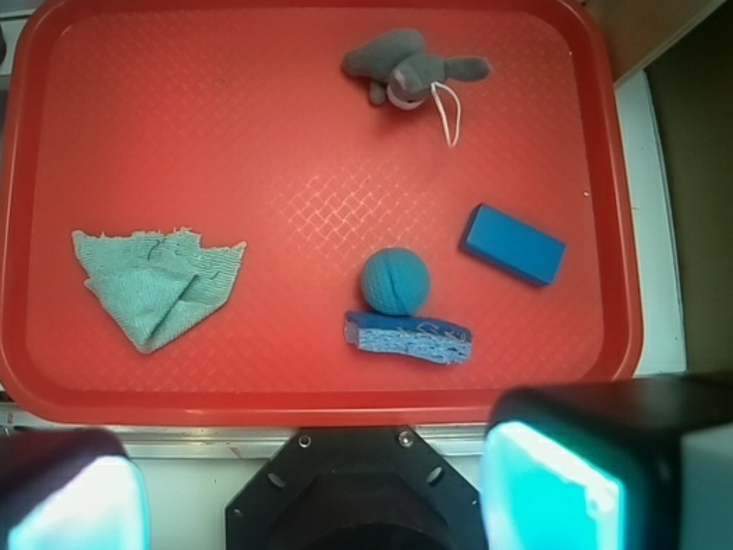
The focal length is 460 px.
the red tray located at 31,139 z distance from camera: 0.28 meters
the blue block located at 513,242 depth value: 0.30 meters
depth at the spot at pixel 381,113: 0.31 meters
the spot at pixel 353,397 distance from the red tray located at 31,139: 0.28 meters
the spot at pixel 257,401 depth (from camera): 0.28 meters
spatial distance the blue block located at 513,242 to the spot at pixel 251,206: 0.17 meters
